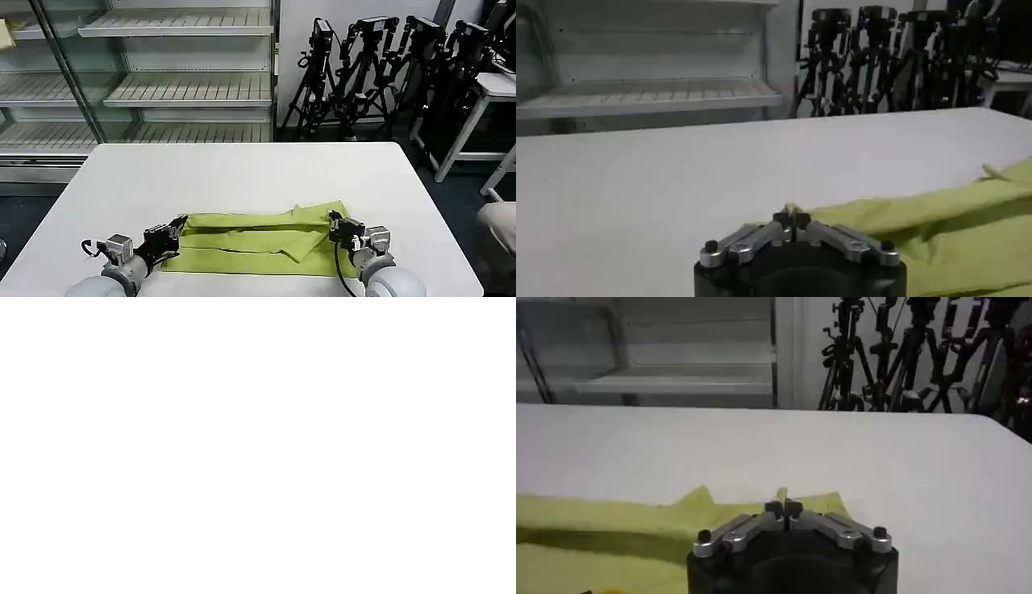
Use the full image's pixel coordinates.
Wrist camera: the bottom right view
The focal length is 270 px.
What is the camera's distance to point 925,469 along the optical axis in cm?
35.3

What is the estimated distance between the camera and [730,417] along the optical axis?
0.544 metres

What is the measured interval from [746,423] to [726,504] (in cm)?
24.6

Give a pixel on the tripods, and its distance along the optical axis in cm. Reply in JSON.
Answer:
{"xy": [909, 355], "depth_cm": 100.2}

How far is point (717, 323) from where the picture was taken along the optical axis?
4.233 ft

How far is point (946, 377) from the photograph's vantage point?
1.168 metres

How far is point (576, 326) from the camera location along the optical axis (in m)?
1.174

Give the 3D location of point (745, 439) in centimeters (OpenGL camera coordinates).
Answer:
(-5.4, 1.9, -45.4)

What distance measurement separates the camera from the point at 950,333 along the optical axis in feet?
3.424

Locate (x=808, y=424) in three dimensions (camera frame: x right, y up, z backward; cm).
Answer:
(5.8, 5.0, -50.4)

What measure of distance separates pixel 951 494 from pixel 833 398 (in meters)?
0.799

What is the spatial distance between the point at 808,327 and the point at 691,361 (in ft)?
2.070

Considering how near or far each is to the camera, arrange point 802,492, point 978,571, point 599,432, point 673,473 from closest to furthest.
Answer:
point 978,571, point 802,492, point 673,473, point 599,432

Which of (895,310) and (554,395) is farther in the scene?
(895,310)

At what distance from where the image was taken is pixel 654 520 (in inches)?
10.69

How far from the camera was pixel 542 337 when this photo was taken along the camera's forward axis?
1036 mm

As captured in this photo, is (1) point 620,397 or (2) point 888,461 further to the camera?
(1) point 620,397

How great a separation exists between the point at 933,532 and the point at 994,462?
0.628ft
